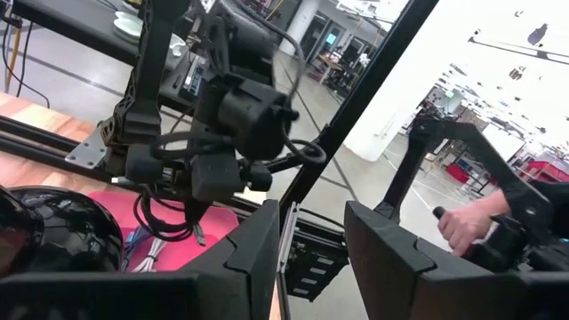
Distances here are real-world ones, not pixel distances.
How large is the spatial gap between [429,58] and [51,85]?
3.877m

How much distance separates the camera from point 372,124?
158.85 inches

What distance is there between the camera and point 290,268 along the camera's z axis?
73.6 cm

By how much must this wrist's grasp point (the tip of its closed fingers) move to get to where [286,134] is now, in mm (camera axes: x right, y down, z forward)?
(-10, -49, 197)

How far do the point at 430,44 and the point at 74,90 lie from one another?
12.303ft

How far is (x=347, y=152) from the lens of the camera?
425.4 centimetres

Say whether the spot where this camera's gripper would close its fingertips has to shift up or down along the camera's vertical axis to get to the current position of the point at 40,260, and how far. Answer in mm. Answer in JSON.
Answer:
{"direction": "down", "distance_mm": 49}

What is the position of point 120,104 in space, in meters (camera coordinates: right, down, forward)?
(-0.294, -0.103, 0.505)

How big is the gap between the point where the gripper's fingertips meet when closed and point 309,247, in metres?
0.631

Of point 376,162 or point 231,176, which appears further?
point 376,162

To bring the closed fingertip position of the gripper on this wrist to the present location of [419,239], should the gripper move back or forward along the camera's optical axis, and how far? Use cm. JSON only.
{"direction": "back", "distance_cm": 3.6}

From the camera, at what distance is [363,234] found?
0.086 metres

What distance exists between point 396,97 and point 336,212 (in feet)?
6.634

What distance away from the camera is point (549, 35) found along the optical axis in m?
3.928

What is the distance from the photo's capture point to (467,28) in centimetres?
341.0

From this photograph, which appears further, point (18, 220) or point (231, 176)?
point (231, 176)

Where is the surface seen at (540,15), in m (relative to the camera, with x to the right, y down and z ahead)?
(3.421, -1.988, 3.857)

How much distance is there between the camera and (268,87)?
0.288 m

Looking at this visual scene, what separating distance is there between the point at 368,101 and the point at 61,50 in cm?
309.1

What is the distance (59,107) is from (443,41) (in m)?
3.937

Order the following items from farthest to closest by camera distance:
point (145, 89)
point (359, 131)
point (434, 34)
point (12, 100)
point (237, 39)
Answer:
point (359, 131), point (434, 34), point (12, 100), point (145, 89), point (237, 39)

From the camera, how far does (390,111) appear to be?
3901mm

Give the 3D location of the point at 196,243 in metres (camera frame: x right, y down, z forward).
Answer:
(-0.169, 0.151, 0.537)

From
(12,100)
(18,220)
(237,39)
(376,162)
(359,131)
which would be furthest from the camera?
(376,162)

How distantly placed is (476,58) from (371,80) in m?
4.935

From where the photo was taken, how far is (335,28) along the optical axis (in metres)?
5.182

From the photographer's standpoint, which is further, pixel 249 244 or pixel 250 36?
pixel 250 36
